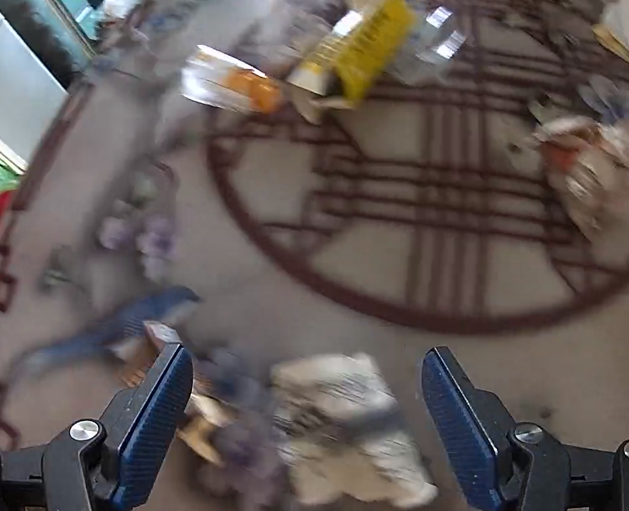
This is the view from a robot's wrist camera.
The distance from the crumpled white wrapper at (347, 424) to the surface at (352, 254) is 10.8 cm.
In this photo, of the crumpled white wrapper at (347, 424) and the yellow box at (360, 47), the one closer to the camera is the crumpled white wrapper.
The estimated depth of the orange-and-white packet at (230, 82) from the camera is 31.4 cm.
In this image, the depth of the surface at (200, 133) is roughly 33.1 cm.
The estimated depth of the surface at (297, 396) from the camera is 23.2 cm.
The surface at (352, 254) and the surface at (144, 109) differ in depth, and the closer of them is the surface at (352, 254).
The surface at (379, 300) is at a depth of 24.7 cm.
